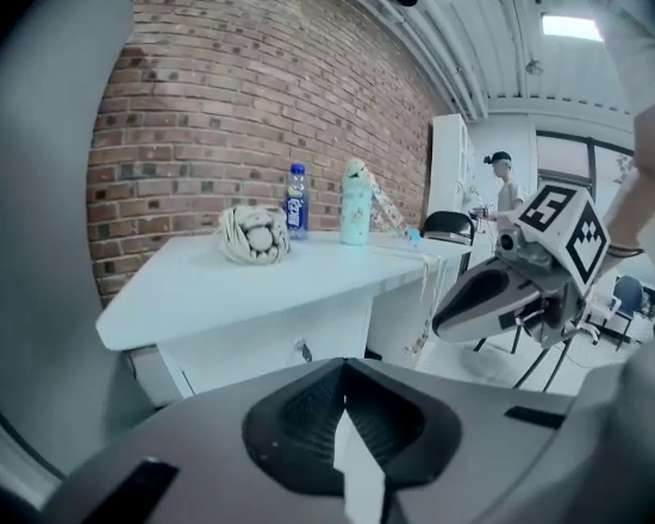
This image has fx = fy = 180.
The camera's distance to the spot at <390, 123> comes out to 1.033 m.
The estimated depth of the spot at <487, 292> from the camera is 0.159 m.
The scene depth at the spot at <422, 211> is 1.584 m.
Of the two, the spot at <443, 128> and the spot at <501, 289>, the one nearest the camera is the spot at <501, 289>.
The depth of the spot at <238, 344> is 0.181 m.
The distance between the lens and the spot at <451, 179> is 1.293 m.
